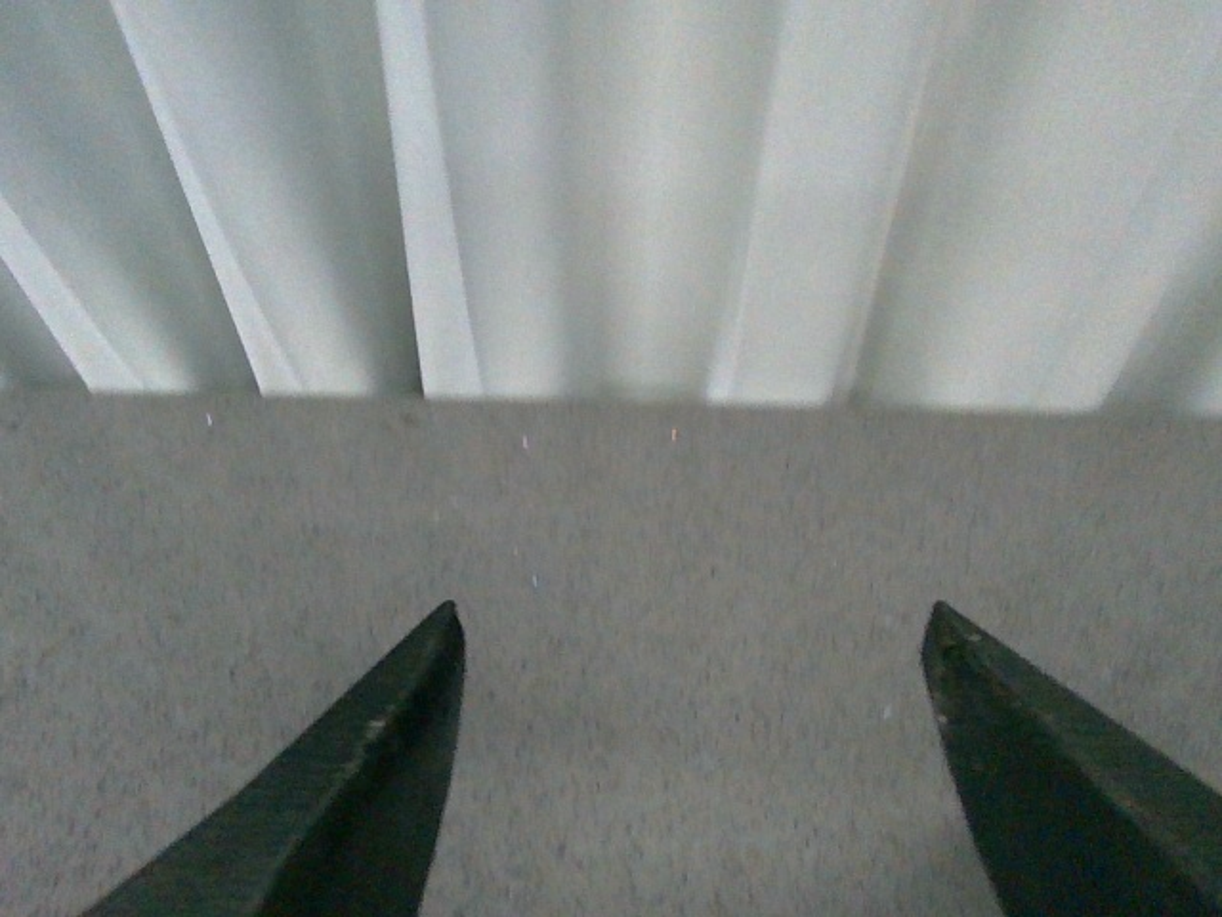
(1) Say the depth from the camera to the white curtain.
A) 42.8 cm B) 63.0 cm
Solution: A) 42.8 cm
